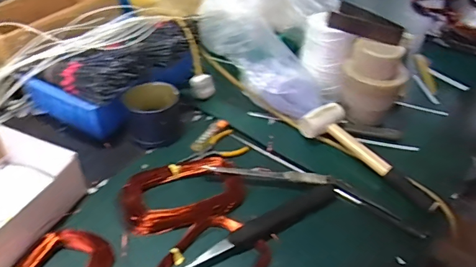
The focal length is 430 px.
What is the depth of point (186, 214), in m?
0.661
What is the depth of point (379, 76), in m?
0.759
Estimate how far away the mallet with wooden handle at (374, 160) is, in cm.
73.8
